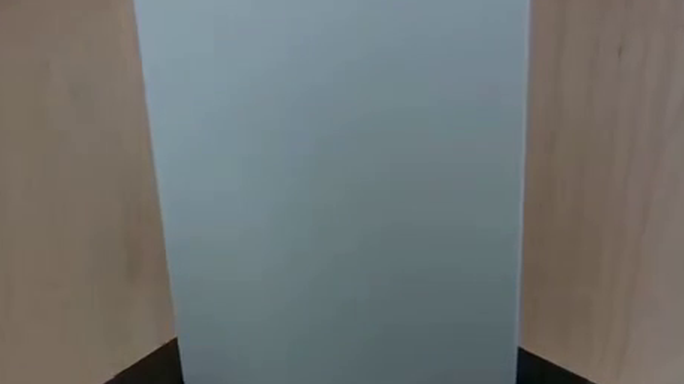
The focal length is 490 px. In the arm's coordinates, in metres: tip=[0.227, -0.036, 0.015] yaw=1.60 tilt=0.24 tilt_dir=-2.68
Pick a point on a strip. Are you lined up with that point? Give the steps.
Strip: pixel (329, 242)
Spot straight below the gripper: (336, 340)
Error right in the picture ≈ -0.001 m
Error up in the picture ≈ 0.026 m
Picture right, in the arm's axes = (cos(yaw), sin(yaw)) = (cos(1.60), sin(1.60)) = (-0.029, 1.000)
Picture up, in the arm's axes = (-sin(yaw), cos(yaw)) = (-1.000, -0.029)
Move = error right × picture right + error up × picture up = -0.001 × (-0.029, 1.000) + 0.026 × (-1.000, -0.029) = (-0.026, -0.002) m
Target = tip + move = (0.227, -0.036) + (-0.026, -0.002) = (0.201, -0.038) m
Length of the move = √((-0.026)² + (-0.002)²) = 0.026 m
Lined up (within 0.02 m)? 0.026 ≥ 0.02, so no
